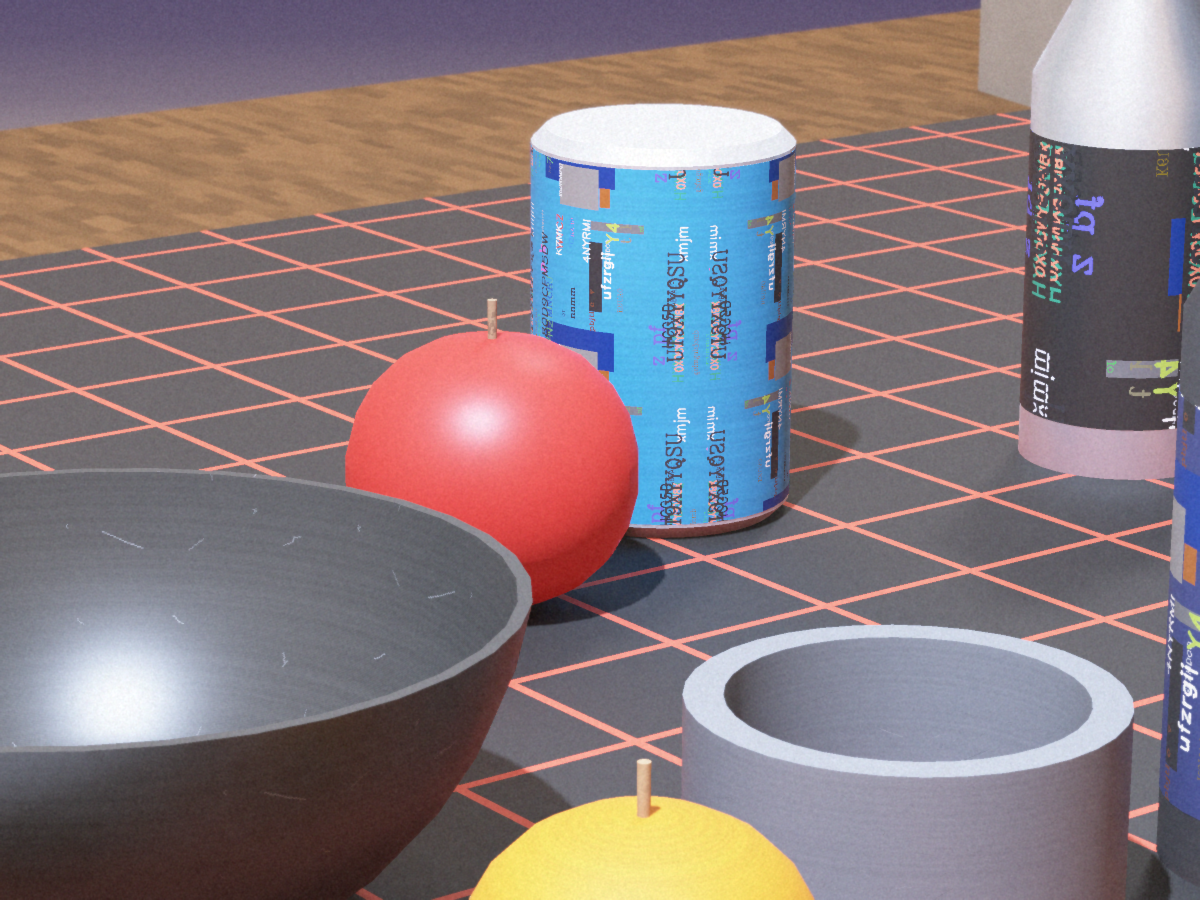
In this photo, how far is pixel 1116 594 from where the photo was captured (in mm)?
982

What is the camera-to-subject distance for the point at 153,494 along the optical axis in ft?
2.76

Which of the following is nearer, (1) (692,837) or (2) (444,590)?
(1) (692,837)

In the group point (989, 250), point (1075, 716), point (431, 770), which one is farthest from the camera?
point (989, 250)

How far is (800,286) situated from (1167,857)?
54.4cm

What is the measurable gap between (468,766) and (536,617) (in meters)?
0.22

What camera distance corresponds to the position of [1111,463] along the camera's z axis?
1085 mm

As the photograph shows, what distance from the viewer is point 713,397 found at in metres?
1.02

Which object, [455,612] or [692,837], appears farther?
[455,612]

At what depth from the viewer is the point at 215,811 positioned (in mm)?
681

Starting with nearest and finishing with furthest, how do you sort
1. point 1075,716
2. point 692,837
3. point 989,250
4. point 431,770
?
point 692,837 < point 431,770 < point 1075,716 < point 989,250

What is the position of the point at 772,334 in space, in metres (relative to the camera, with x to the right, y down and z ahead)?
(0.048, -0.032, 1.025)

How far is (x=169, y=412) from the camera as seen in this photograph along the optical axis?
1152 millimetres

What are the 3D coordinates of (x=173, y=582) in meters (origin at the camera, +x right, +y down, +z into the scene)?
(-0.097, 0.030, 0.839)

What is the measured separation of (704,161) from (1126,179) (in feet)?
0.46

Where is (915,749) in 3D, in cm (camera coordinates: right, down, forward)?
(6.9, 6.5, 80.5)

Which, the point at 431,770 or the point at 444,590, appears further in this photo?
the point at 444,590

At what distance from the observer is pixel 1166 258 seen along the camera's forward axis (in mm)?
1069

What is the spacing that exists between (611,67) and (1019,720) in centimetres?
544.7

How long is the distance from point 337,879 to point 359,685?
0.335 ft

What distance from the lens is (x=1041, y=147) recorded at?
107.8 cm

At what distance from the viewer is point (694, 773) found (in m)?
0.75

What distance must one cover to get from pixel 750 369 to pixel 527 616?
0.28 metres
